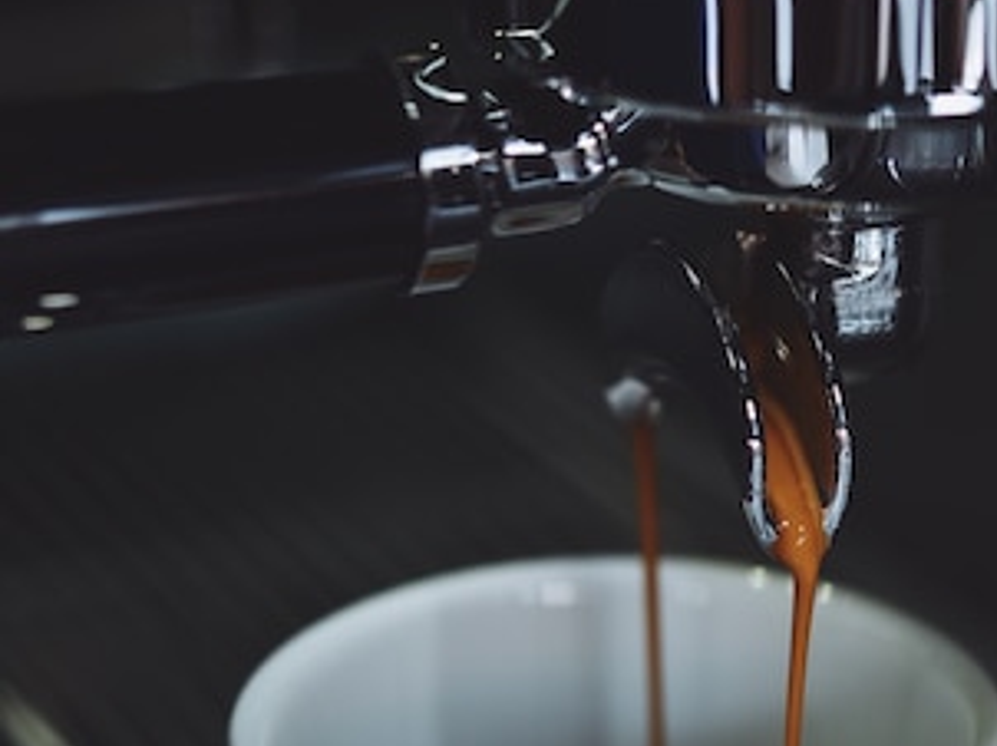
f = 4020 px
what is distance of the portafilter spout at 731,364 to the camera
Approximately 45.4 centimetres.
